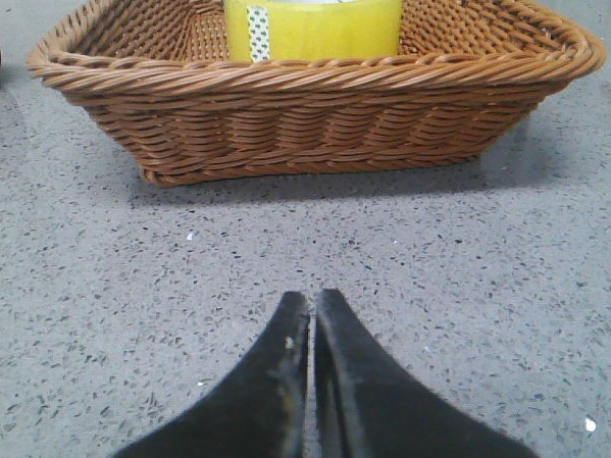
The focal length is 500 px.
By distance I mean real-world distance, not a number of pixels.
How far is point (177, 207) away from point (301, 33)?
117mm

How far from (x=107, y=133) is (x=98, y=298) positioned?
7.5cm

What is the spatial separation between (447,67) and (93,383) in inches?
6.46

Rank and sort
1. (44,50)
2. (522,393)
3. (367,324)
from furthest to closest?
(44,50) → (367,324) → (522,393)

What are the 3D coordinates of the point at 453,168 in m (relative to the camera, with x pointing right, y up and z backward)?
(0.076, 0.031, -0.258)

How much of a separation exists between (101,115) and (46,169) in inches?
2.93

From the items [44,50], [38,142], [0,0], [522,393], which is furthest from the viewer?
[0,0]

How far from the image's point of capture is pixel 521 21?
26.2 cm

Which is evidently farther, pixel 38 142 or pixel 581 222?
pixel 38 142

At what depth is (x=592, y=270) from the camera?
197 mm

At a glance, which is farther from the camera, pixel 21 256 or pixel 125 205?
pixel 125 205

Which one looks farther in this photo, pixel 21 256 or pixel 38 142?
pixel 38 142

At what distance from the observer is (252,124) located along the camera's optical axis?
21.3 centimetres

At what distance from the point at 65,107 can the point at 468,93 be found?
0.251 m

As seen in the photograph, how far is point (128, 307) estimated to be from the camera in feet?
0.600

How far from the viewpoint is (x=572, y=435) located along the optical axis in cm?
14.4

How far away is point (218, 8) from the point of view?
45.9cm

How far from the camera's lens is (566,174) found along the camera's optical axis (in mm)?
253

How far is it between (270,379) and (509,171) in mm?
218

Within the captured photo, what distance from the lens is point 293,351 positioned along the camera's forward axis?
0.083 meters

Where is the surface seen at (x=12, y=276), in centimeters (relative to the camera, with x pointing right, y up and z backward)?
(-11.2, -1.8, -19.6)

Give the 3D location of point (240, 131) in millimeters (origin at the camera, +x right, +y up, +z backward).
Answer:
(-28, 42, -216)

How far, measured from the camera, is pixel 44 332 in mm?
174
